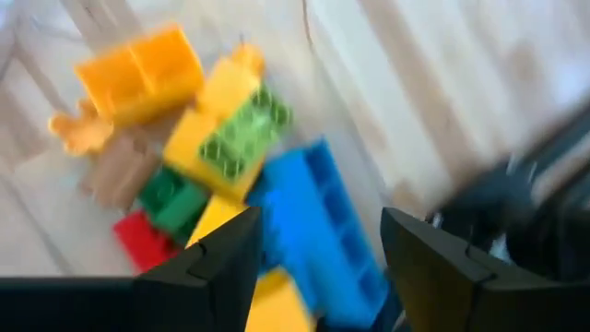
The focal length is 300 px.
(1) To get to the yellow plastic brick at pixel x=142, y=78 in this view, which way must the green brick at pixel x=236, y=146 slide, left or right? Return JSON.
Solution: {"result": "left"}
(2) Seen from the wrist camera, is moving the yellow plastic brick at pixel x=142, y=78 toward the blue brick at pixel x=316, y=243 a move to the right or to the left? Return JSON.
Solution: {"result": "right"}
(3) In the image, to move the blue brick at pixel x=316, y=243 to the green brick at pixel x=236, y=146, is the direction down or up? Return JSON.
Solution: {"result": "up"}
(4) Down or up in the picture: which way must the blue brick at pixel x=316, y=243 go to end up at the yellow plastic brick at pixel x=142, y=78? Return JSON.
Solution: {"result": "up"}
